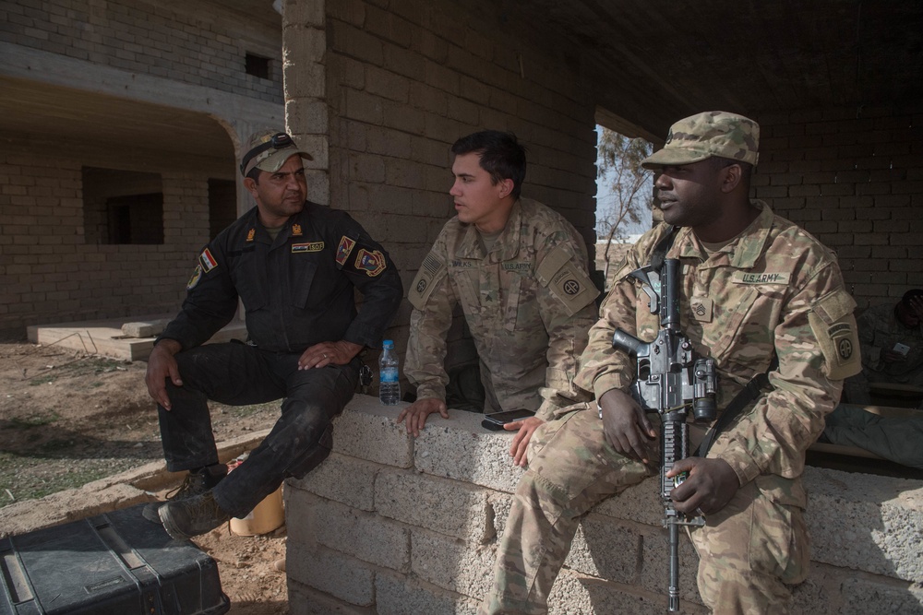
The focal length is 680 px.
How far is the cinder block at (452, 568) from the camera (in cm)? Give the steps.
Edges: (411, 554), (492, 575)
True span parallel to the image plane ≈ 33.5 cm
Span in the image = √((492 - 411)² + (575 - 554)²) = 84 px
Depth = focal length × true span / span in the image = 680 × 33.5 / 84 = 271.2 cm
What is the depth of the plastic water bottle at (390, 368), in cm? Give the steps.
Edges: (389, 339), (390, 405)
True span parallel to the image plane ≈ 30.7 cm
Span in the image = √((390 - 389)² + (405 - 339)²) = 66 px
Depth = focal length × true span / span in the image = 680 × 30.7 / 66 = 316.3 cm
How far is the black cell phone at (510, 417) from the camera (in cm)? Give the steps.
Edges: (481, 424), (534, 414)
True span parallel to the image plane ≈ 21.5 cm
Span in the image = √((534 - 481)² + (424 - 414)²) = 54 px
Depth = focal length × true span / span in the image = 680 × 21.5 / 54 = 270.7 cm
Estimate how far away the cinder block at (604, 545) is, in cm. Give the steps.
Edges: (573, 539), (643, 559)
True span parallel to the image plane ≈ 25.1 cm
Span in the image = √((643 - 573)² + (559 - 539)²) = 73 px
Depth = focal length × true span / span in the image = 680 × 25.1 / 73 = 233.8 cm
